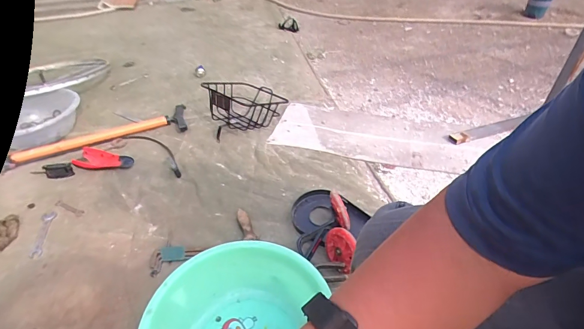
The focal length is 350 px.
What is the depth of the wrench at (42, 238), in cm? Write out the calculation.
Edges: (51, 211), (33, 258)
True size across the view ≈ 14.5 cm
Size in pixels = √((51 - 33)² + (258 - 211)²) = 50 px
Distance = focal length · true size / size in pixels = 350 · 14.5 / 50 = 101.5 cm
